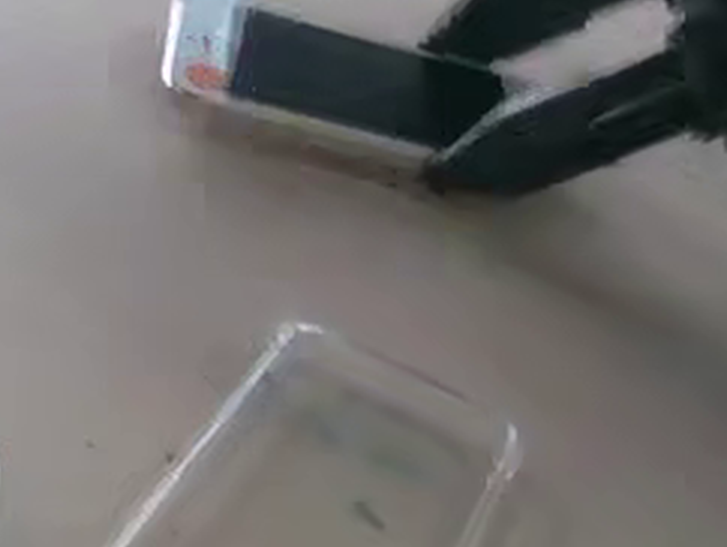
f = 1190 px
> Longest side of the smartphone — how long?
9.0 centimeters
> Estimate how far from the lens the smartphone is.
33.9 centimeters
